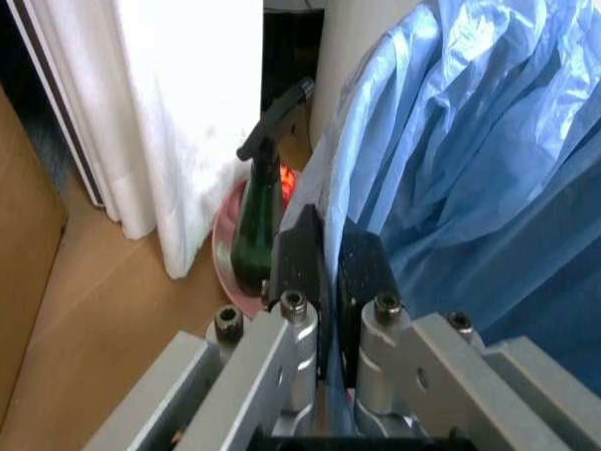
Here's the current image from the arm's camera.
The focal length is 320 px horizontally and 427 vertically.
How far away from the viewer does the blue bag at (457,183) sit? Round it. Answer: 20 centimetres.
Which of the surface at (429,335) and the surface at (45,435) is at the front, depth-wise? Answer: The surface at (429,335).
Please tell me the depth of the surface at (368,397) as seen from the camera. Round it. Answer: 9 centimetres.
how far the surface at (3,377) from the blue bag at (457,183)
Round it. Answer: 47 centimetres.
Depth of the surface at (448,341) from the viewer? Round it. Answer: 7 centimetres.
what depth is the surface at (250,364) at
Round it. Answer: 7 centimetres.
